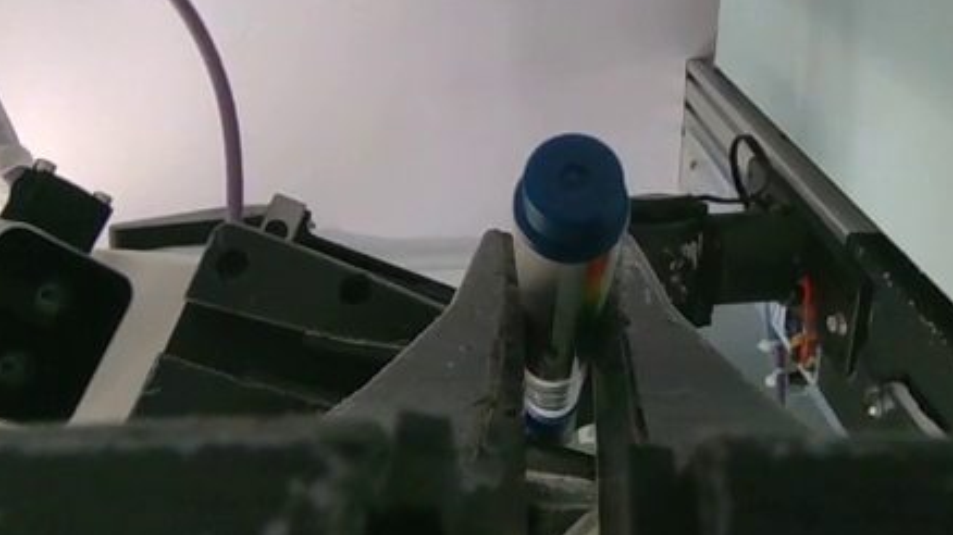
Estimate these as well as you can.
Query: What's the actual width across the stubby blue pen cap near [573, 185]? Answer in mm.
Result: approximately 12 mm
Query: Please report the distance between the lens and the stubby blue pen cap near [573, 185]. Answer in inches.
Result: approximately 3.8 in
